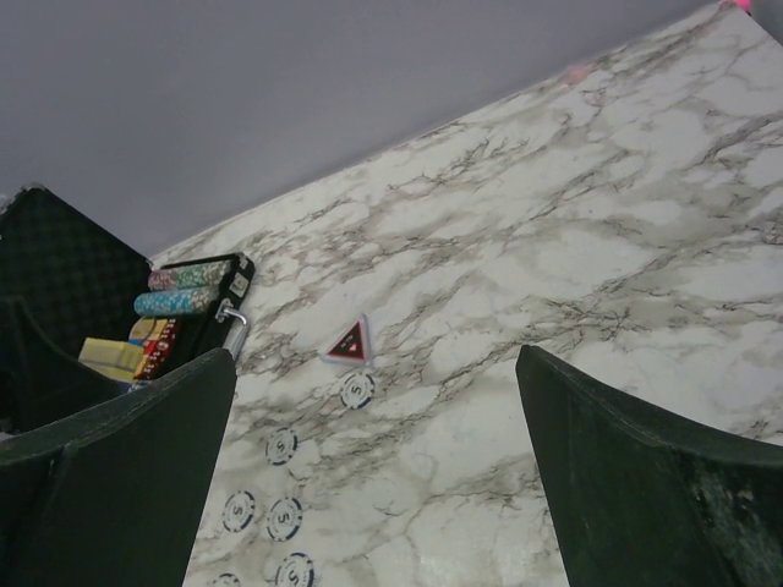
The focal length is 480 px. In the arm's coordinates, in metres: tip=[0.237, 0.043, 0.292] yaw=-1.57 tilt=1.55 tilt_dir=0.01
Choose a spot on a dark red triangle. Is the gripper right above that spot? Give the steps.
Dark red triangle: pixel (349, 347)
Where the gripper would land: (567, 539)
Gap right in the image ≈ -0.187 m
Gap up in the image ≈ 0.212 m
Image right, in the arm's axes = (cos(yaw), sin(yaw)) = (cos(-1.57), sin(-1.57)) = (0.001, -1.000)
Image up, in the arm's axes = (-sin(yaw), cos(yaw)) = (1.000, 0.001)
Move = gap right × image right + gap up × image up = -0.187 × (0.001, -1.000) + 0.212 × (1.000, 0.001) = (0.212, 0.187) m
New position = tip + move = (0.237, 0.043) + (0.212, 0.187) = (0.449, 0.230) m
Distance to move = √(0.212² + 0.187²) = 0.283 m
Lined up (within 0.02 m)? 0.283 ≥ 0.02, so no
